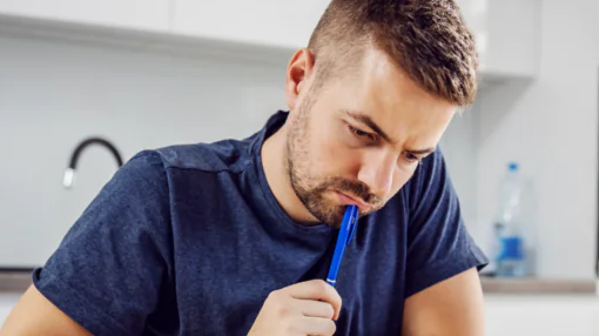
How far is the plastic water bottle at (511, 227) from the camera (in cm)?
304.1
